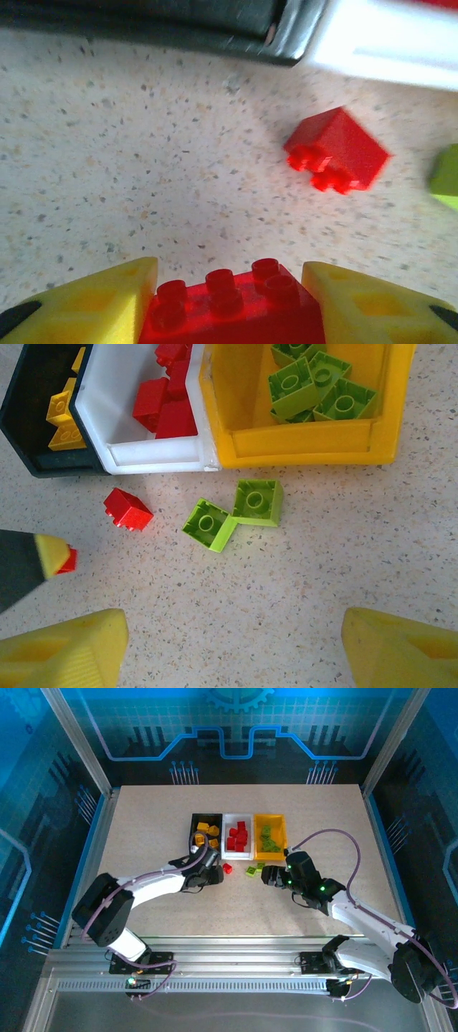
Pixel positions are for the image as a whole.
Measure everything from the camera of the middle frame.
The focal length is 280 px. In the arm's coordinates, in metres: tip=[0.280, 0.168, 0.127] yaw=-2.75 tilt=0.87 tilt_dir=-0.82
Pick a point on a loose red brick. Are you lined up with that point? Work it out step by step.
Loose red brick: at (127, 510)
Where the gripper would land if lowered vertically: (299, 619)
Error right in the picture ≈ -0.134 m
Error up in the picture ≈ 0.090 m
Picture right, in the arm's axes = (cos(yaw), sin(yaw)) = (cos(-2.75), sin(-2.75)) = (-0.924, -0.382)
Picture up, in the arm's axes = (-sin(yaw), cos(yaw)) = (0.382, -0.924)
Move = error right × picture right + error up × picture up = -0.134 × (-0.924, -0.382) + 0.090 × (0.382, -0.924) = (0.158, -0.032) m
Target = tip + move = (0.280, 0.168) + (0.158, -0.032) = (0.438, 0.136) m
Length of the move = √(0.158² + (-0.032)²) = 0.161 m
Lined up (within 0.02 m)? 0.161 ≥ 0.02, so no
